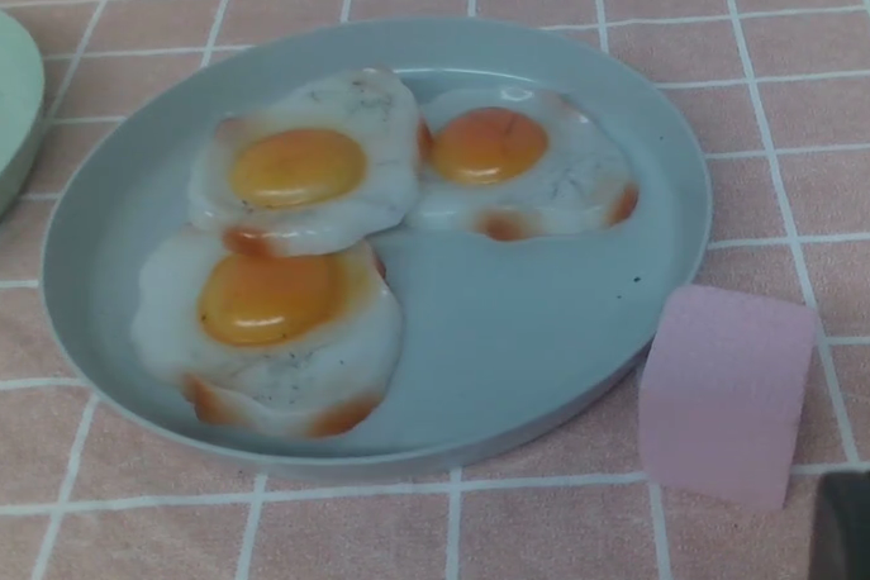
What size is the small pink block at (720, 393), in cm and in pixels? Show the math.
Physical size ~ 4.8 cm
Edges: (701, 494), (741, 292)
Apparent size = sqrt((741 - 701)**2 + (494 - 292)**2) = 206 px
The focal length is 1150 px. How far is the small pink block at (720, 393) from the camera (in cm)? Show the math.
Depth = focal length * physical size / apparent size = 1150 * 4.8 / 206 = 26.8 cm
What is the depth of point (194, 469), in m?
0.285
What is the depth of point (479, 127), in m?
0.358
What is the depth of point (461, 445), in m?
0.269
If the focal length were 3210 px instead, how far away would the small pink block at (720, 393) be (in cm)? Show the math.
Depth = focal length * physical size / apparent size = 3210 * 4.8 / 206 = 74.8 cm
